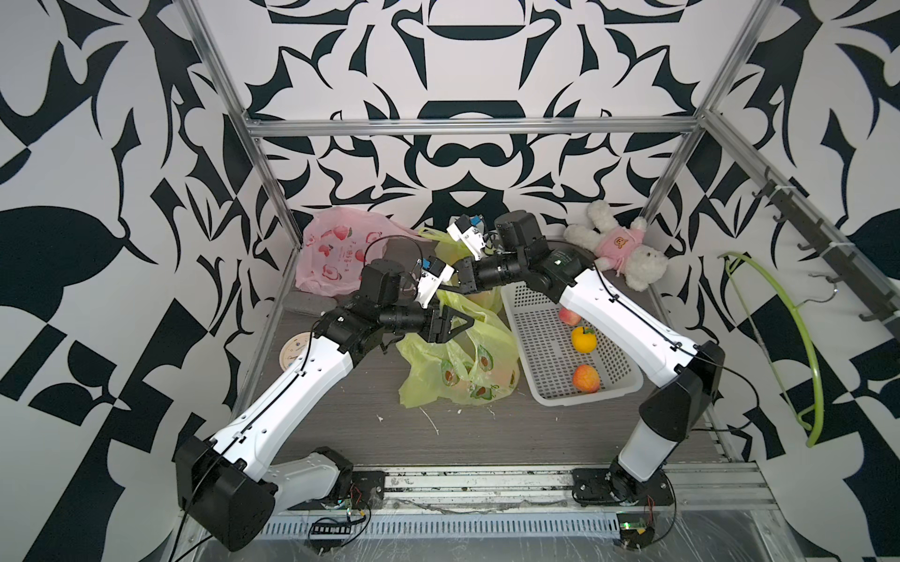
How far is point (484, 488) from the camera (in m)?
0.765
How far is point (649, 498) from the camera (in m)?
0.737
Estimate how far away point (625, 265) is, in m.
1.085
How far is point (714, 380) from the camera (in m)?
0.464
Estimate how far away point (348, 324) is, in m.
0.528
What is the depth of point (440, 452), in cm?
80.5
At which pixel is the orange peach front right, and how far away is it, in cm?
(586, 379), 84.9 cm
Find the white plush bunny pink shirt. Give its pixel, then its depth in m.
(623, 249), 1.096 m
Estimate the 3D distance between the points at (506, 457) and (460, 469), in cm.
10.6
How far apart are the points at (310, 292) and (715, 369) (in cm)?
97.1
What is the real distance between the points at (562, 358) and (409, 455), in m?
0.456
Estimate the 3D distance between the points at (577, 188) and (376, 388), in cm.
85.3
